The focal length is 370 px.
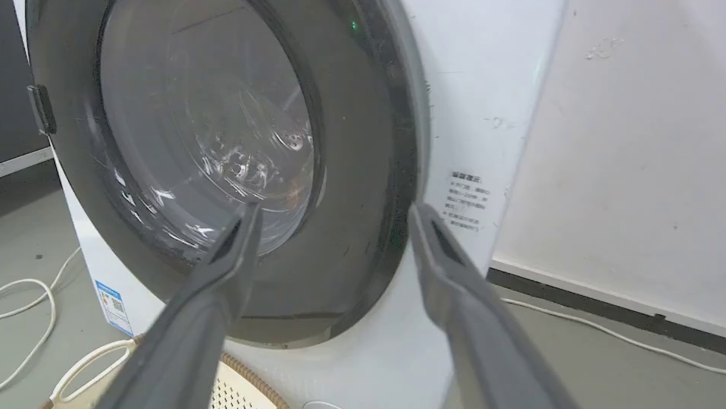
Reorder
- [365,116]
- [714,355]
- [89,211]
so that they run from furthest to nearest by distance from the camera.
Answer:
[714,355], [89,211], [365,116]

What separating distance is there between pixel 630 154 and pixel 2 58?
146.0 cm

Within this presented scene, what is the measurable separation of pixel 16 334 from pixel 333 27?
87.3cm

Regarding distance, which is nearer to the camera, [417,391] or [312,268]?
[312,268]

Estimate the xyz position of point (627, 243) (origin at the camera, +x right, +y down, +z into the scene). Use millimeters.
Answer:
(523, 76, 774)

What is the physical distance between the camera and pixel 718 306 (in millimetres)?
764

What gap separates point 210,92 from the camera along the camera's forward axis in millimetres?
394

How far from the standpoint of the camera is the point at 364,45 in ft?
0.757

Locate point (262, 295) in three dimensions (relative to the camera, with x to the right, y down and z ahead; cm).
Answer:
(-10.4, 9.5, 37.9)

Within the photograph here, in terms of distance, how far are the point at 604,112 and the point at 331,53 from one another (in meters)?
0.644

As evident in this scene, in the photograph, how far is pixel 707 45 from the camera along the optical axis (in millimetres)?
605

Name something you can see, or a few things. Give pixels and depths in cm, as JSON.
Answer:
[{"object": "door", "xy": [222, 134], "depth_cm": 41.4}, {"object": "white wall", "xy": [678, 112], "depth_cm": 65.8}]

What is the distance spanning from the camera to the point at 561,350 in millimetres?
779

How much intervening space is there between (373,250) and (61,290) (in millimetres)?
849

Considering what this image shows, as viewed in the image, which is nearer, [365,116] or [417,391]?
[365,116]

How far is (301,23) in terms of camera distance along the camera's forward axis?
252mm

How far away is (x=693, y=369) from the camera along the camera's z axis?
2.499 ft

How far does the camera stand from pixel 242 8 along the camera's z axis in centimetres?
31.7
